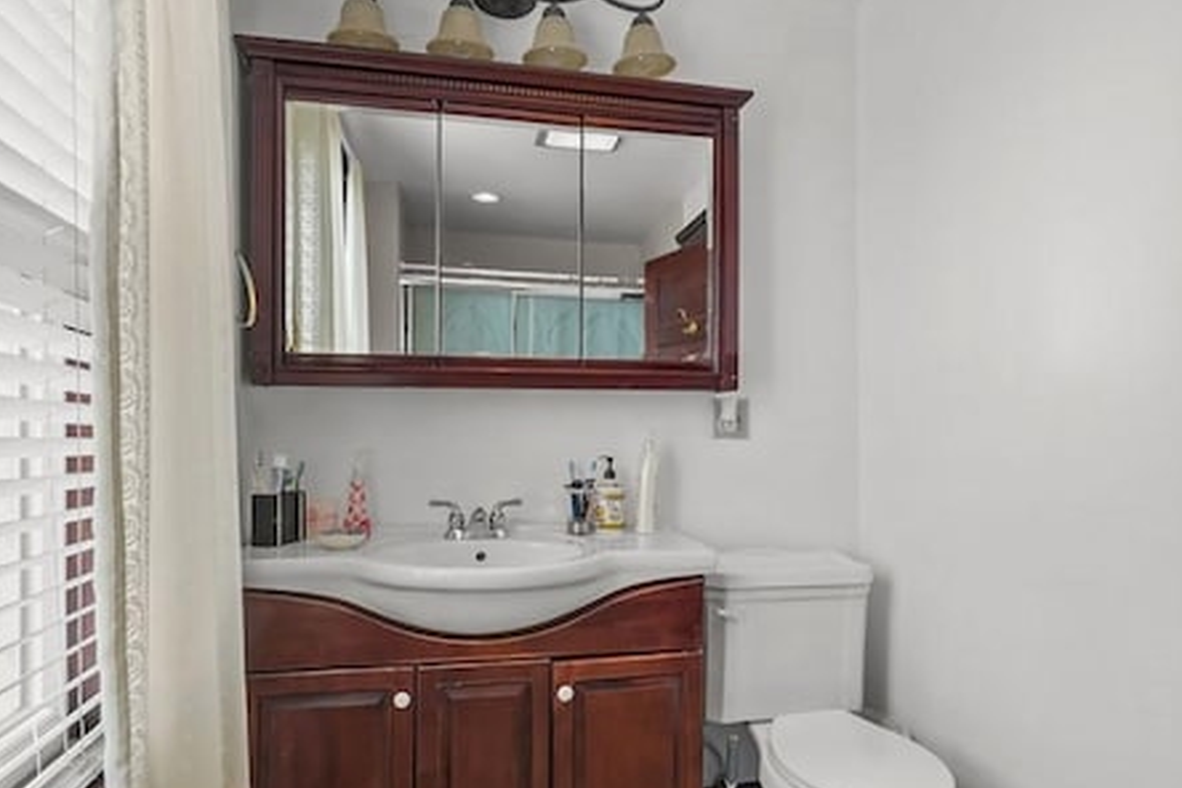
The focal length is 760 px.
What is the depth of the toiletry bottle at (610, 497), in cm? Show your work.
Edge pixels: (610, 456), (610, 530)
True span ≈ 20.6 cm
Span in pixels = 530 − 456 = 74 px
Depth = focal length × true span / span in pixels = 760 × 20.6 / 74 = 211.6 cm
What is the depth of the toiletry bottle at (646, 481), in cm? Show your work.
Edge pixels: (651, 438), (644, 535)
True span ≈ 26.9 cm
Span in pixels = √((651 − 644)² + (535 − 438)²) = 97 px
Depth = focal length × true span / span in pixels = 760 × 26.9 / 97 = 210.8 cm
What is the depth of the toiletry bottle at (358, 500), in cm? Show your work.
Edge pixels: (366, 454), (351, 533)
True span ≈ 20.9 cm
Span in pixels = √((366 − 351)² + (533 − 454)²) = 80 px
Depth = focal length × true span / span in pixels = 760 × 20.9 / 80 = 198.5 cm
